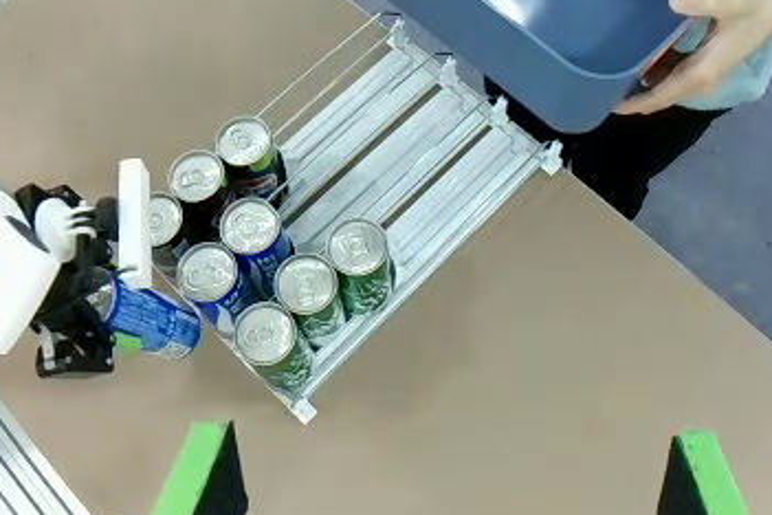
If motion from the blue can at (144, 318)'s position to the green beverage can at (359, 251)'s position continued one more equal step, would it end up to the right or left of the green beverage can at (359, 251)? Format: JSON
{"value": "right"}
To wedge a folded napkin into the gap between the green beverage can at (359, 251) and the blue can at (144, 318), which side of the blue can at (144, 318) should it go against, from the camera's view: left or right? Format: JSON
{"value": "right"}
